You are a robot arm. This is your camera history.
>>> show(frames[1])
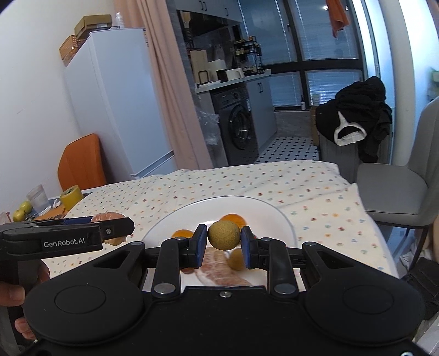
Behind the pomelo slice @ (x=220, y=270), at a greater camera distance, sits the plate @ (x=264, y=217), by 52 millimeters.
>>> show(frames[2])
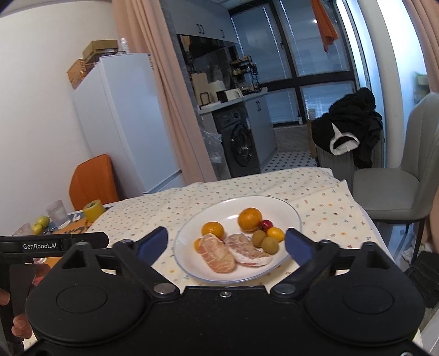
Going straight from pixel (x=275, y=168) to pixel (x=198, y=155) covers 1231 millimeters.
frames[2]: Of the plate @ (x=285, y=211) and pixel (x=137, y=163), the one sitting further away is pixel (x=137, y=163).
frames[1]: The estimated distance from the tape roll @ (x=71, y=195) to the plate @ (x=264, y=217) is 578 millimeters.
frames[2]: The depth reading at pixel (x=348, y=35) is 1519 millimeters.
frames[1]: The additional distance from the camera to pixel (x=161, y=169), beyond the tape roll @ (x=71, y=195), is 697 millimeters.
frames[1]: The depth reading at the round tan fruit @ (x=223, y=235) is 135 millimeters.
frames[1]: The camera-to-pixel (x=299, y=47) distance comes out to 2032 millimeters.
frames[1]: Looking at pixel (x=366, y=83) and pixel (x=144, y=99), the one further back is pixel (x=144, y=99).
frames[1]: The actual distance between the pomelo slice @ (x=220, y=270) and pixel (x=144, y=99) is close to 1103 millimeters.
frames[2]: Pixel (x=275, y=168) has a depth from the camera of 2372 millimeters.
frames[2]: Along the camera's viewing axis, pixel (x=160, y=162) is 1229 millimeters out.
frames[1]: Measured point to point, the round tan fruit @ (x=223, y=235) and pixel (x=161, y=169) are 1141 millimeters apart.
